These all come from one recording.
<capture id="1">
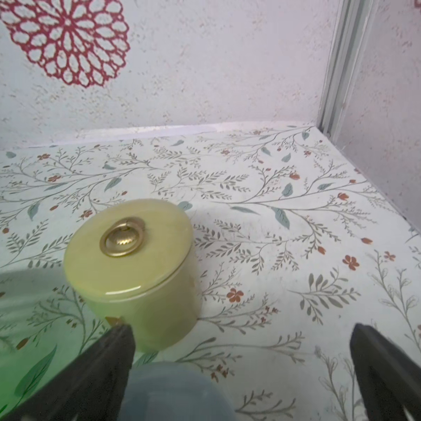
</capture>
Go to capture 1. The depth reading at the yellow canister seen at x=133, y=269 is 14cm.
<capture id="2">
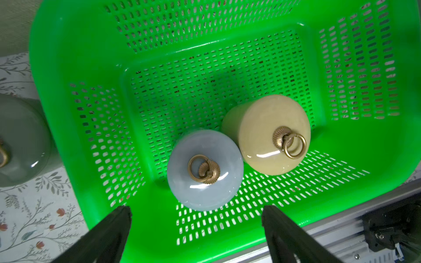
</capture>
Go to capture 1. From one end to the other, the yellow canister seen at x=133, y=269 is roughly 11cm.
